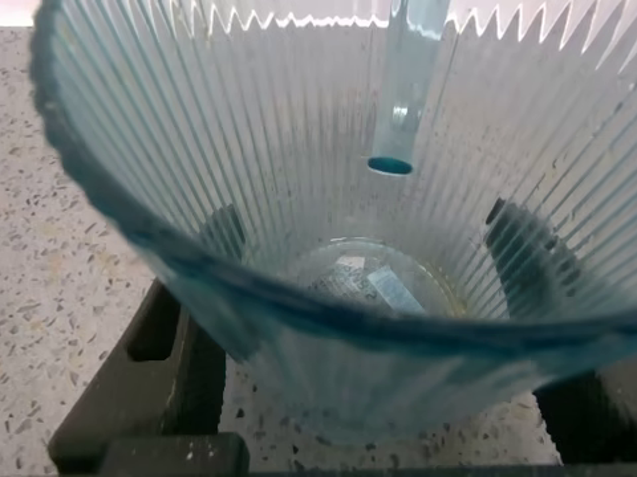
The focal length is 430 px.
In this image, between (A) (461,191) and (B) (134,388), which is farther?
(A) (461,191)

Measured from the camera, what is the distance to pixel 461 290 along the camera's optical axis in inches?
5.54

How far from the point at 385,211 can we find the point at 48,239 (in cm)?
13.3

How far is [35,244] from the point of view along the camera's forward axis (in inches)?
6.73

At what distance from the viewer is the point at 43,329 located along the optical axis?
0.150 metres

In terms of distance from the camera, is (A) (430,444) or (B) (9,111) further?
(B) (9,111)

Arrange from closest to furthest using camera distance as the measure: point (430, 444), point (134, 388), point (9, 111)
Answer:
point (134, 388) < point (430, 444) < point (9, 111)

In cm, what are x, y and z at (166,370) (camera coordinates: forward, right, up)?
(7.5, -2.6, -2.3)

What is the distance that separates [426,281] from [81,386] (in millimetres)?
118

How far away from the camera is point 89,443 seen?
64 millimetres

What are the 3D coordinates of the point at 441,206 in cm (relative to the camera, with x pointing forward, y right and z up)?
(14.4, 4.2, 1.1)

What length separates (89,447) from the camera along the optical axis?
6.4 cm

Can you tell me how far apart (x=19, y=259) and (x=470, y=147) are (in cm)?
17.0

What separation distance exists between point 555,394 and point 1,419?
15.5 cm

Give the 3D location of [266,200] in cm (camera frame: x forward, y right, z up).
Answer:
(13.7, -1.6, 1.2)

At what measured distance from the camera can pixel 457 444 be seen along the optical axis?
0.125 m

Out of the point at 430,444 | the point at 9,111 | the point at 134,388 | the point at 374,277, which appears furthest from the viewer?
the point at 9,111

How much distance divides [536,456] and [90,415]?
0.389 feet

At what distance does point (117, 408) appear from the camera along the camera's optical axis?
2.70 inches

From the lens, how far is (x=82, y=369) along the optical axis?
0.465ft

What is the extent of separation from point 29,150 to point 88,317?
3.85 inches

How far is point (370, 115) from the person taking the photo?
0.140 meters
